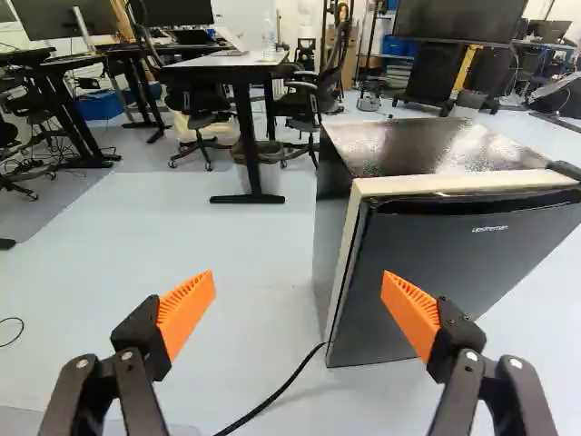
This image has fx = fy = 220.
- Which is at a greater distance from the camera, the surface at (x=204, y=209) or the floor @ (x=254, y=245)? Reply in plain English.
- It's the surface at (x=204, y=209).
- At which pixel can you see a door, and how far away, in metres?
- (x=437, y=272), 0.47 m
- distance from camera to the surface at (x=190, y=185)? Reply in plain English.
- Maybe 1.86 m.
- Kindly provide the distance between the surface at (x=224, y=203) and the surface at (x=461, y=83). Reply in plain English.
- It comes to 4.44 m.
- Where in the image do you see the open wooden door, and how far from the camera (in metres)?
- I don't see an open wooden door.
